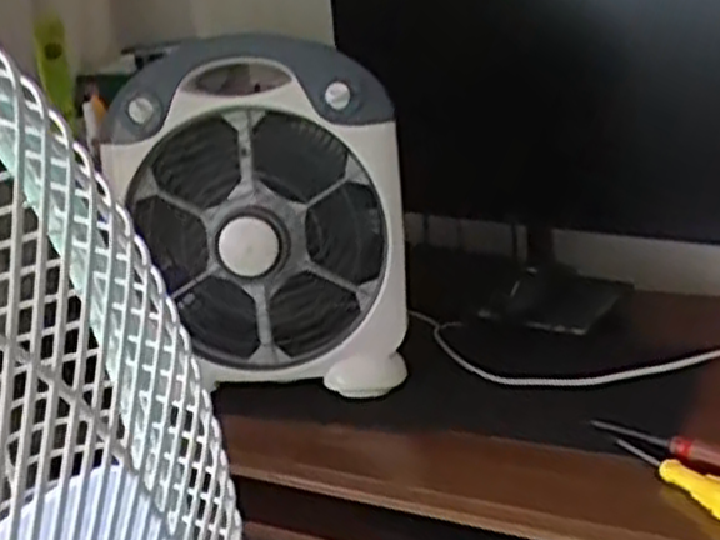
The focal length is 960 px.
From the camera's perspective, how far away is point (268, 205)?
1.010 meters

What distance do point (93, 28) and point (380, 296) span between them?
63.7 centimetres

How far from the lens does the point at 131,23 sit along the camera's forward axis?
1.565 m

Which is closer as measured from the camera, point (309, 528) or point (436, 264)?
point (309, 528)

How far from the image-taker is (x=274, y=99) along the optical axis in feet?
3.295

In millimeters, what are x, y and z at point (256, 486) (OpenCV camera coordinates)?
(-102, 214, 946)

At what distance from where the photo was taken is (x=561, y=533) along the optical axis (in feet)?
2.624

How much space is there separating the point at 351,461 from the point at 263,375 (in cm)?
15.0

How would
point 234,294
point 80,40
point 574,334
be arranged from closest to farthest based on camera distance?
point 234,294
point 574,334
point 80,40

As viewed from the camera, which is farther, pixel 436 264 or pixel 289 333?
pixel 436 264

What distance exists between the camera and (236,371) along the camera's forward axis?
106.3 centimetres

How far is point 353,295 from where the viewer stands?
1033mm

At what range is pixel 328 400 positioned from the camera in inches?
41.03

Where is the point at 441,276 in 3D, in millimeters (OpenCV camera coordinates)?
(105, 9, 1237)

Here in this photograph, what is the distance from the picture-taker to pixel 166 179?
3.395 ft

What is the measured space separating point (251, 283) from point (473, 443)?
0.928ft

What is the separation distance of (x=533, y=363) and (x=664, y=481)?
16.21 inches

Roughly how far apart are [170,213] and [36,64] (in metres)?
0.316

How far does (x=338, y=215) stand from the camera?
3.248 ft

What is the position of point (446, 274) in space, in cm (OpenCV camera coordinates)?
(11.1, 0.6, 123.1)

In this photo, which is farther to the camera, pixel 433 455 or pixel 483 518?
pixel 433 455

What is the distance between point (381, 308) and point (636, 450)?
296 mm

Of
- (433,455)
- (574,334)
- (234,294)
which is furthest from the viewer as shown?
(574,334)
